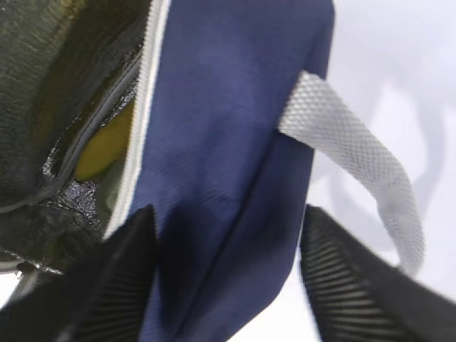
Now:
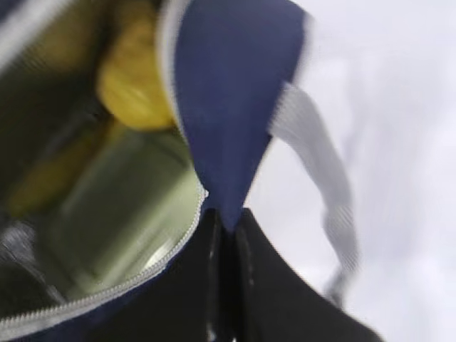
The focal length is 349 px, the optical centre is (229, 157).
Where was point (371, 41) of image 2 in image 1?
out of view
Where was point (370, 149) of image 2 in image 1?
out of view
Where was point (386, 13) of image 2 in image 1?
out of view
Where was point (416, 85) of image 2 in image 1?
out of view
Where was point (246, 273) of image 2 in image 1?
on the gripper
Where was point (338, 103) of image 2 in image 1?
out of view
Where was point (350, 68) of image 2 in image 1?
out of view
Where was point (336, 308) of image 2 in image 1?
on the gripper
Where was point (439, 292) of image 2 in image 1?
out of view
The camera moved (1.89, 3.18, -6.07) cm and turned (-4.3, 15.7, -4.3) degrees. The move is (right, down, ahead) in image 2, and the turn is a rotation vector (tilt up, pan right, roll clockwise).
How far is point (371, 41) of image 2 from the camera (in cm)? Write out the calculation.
Match in image 1: out of view, so can't triangulate
Estimated depth ~ 35.8 cm
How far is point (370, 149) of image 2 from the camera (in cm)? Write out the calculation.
Match in image 1: out of view, so can't triangulate
Estimated depth ~ 33.6 cm
